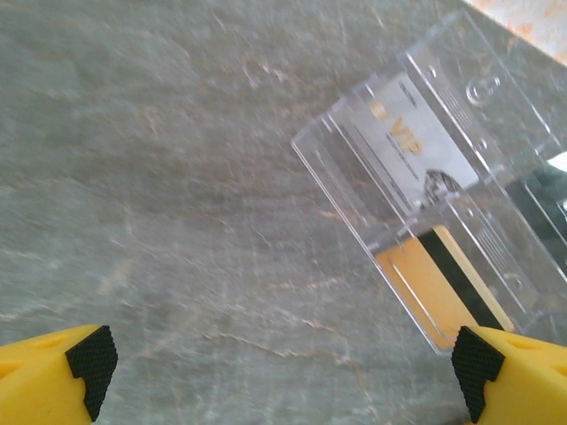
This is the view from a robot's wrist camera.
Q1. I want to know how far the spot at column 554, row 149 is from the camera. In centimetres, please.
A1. ~22.2 centimetres

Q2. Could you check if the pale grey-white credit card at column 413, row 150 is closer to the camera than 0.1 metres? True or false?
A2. false

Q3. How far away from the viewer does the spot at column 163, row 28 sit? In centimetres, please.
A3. ~25.3 centimetres

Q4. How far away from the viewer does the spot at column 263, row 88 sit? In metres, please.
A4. ~0.270 metres

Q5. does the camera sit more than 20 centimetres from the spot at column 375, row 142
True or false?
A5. true

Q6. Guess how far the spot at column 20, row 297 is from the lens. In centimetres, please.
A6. ~18.3 centimetres

